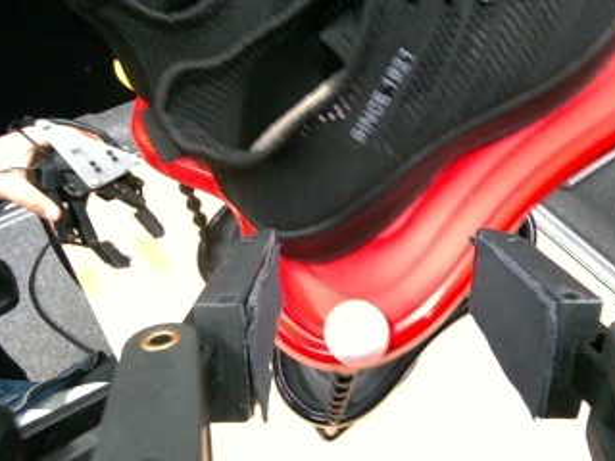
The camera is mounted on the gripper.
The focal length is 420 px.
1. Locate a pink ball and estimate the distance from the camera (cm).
x=358, y=335, 19 centimetres
